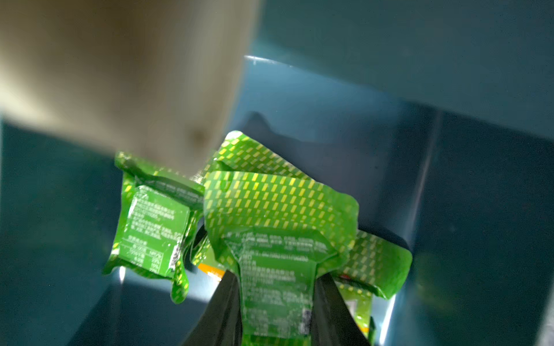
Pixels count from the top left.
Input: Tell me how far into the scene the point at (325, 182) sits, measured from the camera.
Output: About 119 mm
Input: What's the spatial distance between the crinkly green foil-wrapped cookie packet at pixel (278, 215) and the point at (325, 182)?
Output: About 53 mm
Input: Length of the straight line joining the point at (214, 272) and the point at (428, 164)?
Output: About 134 mm
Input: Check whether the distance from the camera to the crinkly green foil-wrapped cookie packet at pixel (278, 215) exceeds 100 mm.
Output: No
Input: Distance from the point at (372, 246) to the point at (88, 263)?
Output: About 159 mm
